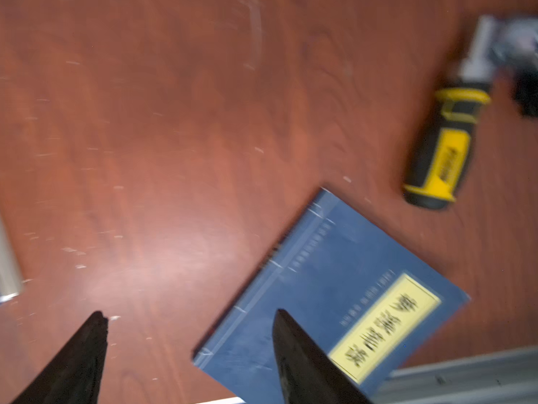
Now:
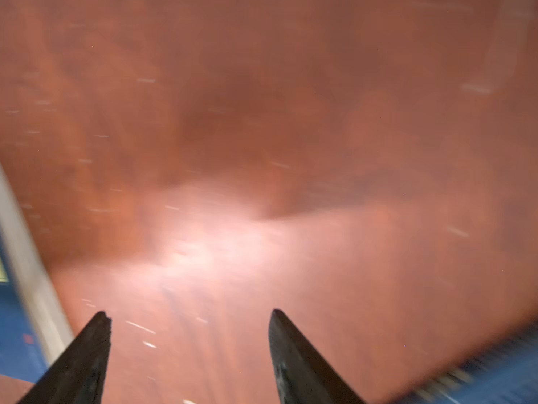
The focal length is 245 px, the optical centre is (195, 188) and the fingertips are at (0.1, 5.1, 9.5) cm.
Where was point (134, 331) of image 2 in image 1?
[68, 256]
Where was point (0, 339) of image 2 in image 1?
out of view
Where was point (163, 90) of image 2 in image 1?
[84, 69]
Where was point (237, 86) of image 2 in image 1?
[129, 66]
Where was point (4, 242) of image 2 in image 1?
out of view
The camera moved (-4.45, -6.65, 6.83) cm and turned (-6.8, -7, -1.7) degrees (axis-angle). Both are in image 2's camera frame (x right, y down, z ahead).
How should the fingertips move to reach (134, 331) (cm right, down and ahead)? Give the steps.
In image 1: (68, 256)
Lens distortion: small
With the camera's turn undone = (68, 256) rotated by (6.8, 7, 1.7) degrees = (105, 220)
Parallax in y = 220 - 331 = -111 px
Pixels from centre = 220 - 188 = 32 px
Depth = (focal length * move down - pixels from centre * move ahead) / parallax = (245 * (-6.65) - 32 * 6.83) / (-111) = (-1629.25 - 218.56) / (-111) = -1847.81 / (-111) = 16.6 cm
Right of the camera: about -4.2 cm
Down from the camera: about 9.0 cm
From the fingertips = (right, down, depth) - fingertips = (-4.2, 9.0, 16.6) - (0.1, 5.1, 9.5) = (-4.3, 3.9, 7.1) cm
Would closing now pinch that exact spot? no
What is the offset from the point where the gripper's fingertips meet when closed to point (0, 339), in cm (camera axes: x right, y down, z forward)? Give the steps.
In image 1: out of view, so can't triangulate
Depth: about 18.4 cm
Right of the camera: about -14.7 cm
Down from the camera: about 10.6 cm
From the fingertips = (right, down, depth) - fingertips = (-14.7, 10.6, 18.4) - (0.1, 5.1, 9.5) = (-14.8, 5.5, 8.9) cm
Would closing now pinch that exact spot? no
